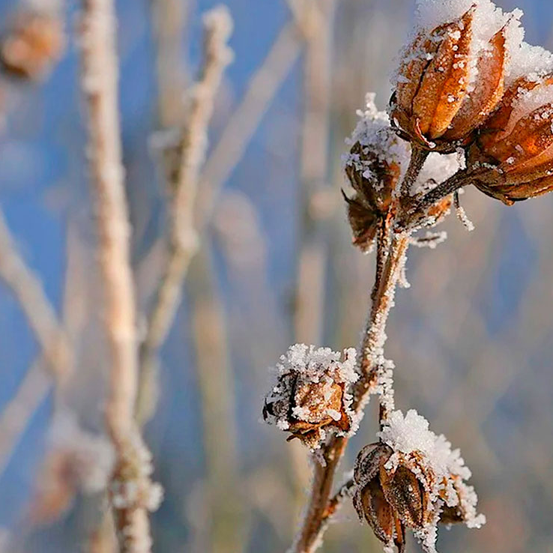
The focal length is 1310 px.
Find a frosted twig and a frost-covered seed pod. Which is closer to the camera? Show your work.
Frosted twig: pixel (185, 200), depth ≈ 24.1 cm
Frost-covered seed pod: pixel (453, 64), depth ≈ 18.1 cm
Comparison: 18.1 < 24.1
Closer: frost-covered seed pod
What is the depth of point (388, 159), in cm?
19.4
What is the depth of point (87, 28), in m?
0.223
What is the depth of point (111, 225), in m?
0.221
